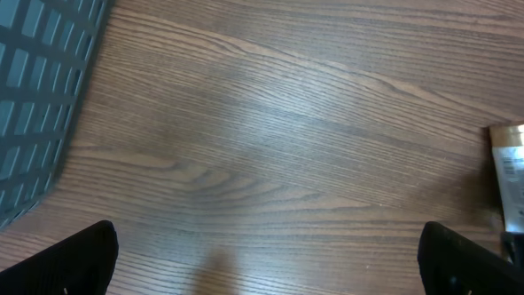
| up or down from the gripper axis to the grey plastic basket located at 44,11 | up |
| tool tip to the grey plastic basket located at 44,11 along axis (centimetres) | 15 |
